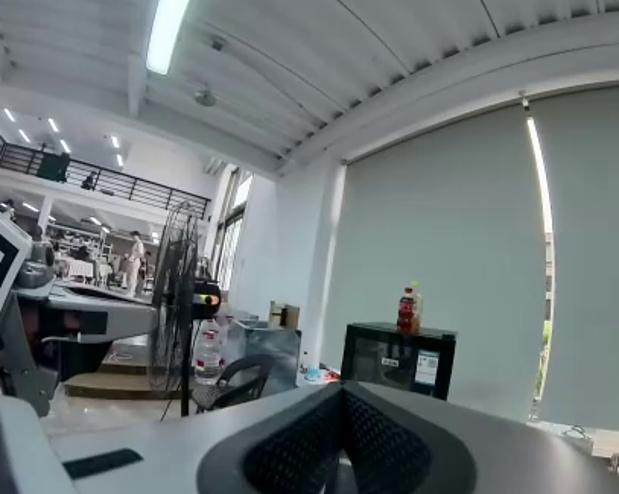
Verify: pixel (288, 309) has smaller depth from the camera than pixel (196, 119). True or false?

true

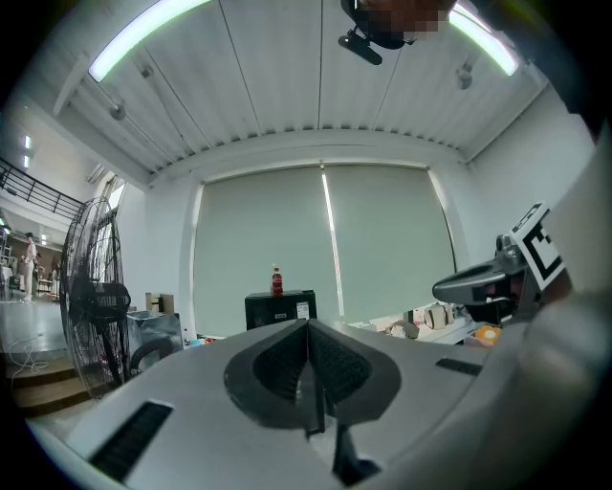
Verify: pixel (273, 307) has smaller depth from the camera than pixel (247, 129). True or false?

true

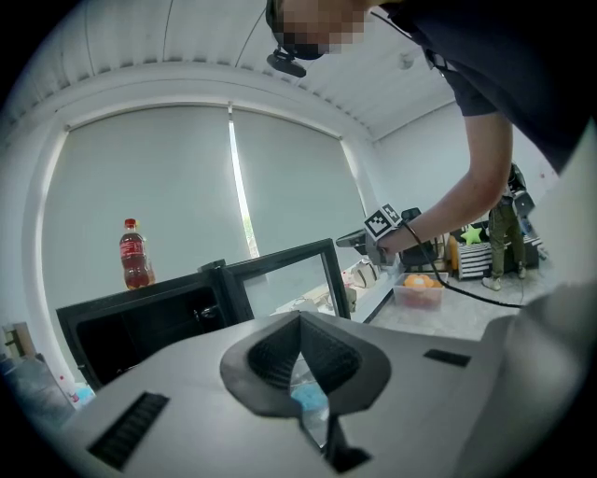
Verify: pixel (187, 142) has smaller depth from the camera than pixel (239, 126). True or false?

true

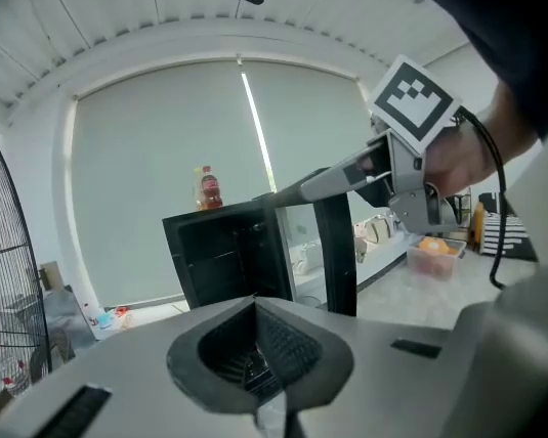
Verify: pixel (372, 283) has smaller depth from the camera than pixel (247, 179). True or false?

false

